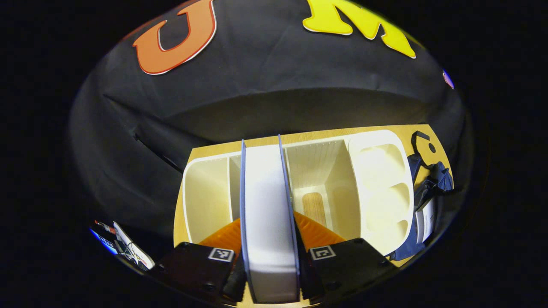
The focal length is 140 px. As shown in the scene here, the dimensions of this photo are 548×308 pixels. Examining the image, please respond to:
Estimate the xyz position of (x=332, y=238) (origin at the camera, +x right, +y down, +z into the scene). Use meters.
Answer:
(0.046, 0.072, 0.079)

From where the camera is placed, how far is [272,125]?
14.66 inches

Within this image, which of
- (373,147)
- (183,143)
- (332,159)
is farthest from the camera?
(183,143)

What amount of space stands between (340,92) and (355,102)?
0.205 feet

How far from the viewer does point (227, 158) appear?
18.7 cm

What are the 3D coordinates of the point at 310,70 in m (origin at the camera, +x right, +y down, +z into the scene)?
(0.080, -0.211, 0.229)

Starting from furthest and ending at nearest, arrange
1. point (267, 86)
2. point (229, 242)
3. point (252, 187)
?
point (267, 86)
point (252, 187)
point (229, 242)

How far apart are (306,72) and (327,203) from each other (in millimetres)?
339

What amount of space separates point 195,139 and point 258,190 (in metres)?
0.434

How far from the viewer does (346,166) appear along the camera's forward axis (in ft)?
0.578

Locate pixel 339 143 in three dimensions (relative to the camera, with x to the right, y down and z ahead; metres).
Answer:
(0.094, -0.020, 0.176)

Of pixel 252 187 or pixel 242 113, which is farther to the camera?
pixel 242 113

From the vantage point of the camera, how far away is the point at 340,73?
0.734ft

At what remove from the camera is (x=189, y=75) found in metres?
0.221

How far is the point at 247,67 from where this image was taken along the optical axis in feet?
0.744

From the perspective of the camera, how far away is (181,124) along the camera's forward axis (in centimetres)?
35.5

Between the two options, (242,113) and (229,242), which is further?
(242,113)

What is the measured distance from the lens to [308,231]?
9.4 cm

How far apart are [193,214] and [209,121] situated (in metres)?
0.295

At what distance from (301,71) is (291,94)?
0.070 m

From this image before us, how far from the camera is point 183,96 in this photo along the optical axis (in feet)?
0.885

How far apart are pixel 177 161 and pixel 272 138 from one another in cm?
50.8

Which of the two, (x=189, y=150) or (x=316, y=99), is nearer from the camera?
(x=316, y=99)
